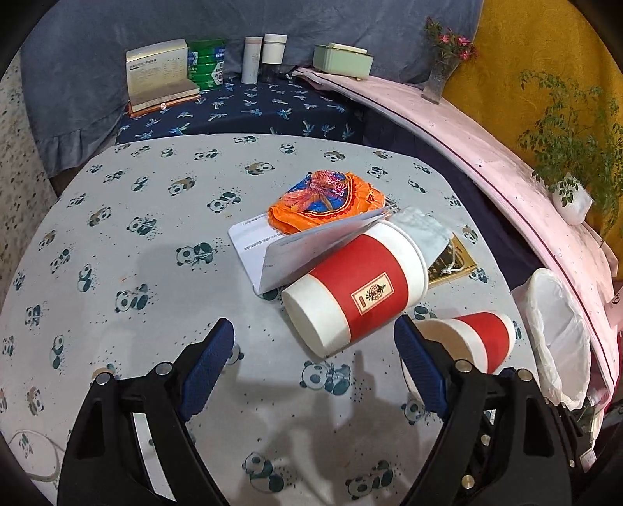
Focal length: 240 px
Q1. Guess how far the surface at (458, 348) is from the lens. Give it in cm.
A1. 11.4 centimetres

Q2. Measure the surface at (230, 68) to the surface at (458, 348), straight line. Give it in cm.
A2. 96.3 centimetres

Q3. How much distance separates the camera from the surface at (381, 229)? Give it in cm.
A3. 15.7 centimetres

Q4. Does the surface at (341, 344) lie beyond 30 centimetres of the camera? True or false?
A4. false

